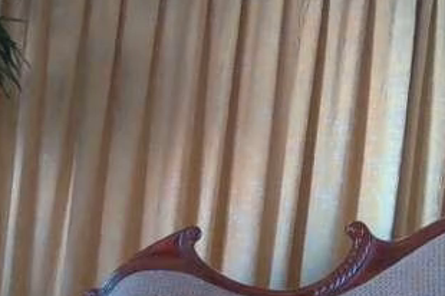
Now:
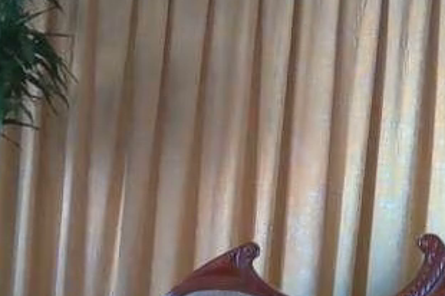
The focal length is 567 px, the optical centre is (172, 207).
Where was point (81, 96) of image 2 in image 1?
[33, 82]
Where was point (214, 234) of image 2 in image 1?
[160, 219]
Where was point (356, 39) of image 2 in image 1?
[298, 39]
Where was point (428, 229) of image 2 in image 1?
[358, 218]
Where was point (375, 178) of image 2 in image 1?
[312, 171]
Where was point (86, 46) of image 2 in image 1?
[40, 33]
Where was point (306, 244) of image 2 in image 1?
[246, 231]
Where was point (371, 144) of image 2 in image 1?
[309, 138]
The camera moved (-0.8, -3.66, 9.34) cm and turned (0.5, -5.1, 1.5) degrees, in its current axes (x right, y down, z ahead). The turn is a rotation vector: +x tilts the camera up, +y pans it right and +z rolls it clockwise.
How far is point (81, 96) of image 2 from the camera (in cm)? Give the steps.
In image 1: (33, 82)
Lens distortion: small
Corrected for the turn = (33, 82) rotated by (-0.5, 5.1, -1.5) degrees = (83, 92)
Shift in y = 92 - 96 = -4 px, too small to triangulate
Depth ≈ 252.9 cm
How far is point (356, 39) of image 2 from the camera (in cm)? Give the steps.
In image 1: (298, 39)
Lens distortion: small
Corrected for the turn = (298, 39) rotated by (-0.5, 5.1, -1.5) degrees = (347, 36)
Shift in x = 347 - 356 = -9 px, too small to triangulate
Depth ≈ 230.1 cm
